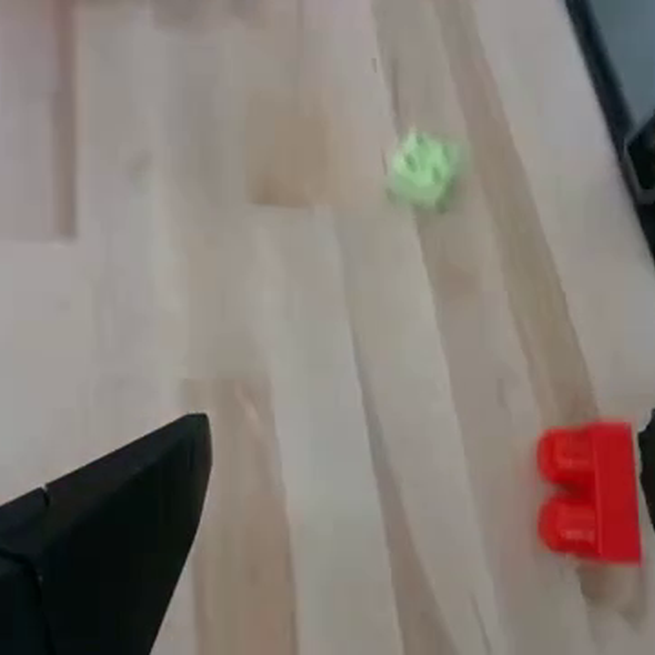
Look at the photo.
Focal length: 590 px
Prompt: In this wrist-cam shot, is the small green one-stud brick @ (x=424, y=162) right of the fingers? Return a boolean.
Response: true

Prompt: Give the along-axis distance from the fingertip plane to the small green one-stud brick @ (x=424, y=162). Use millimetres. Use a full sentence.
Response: Depth-wise, along the approach, the small green one-stud brick @ (x=424, y=162) lies in front of the fingers by 236 millimetres.

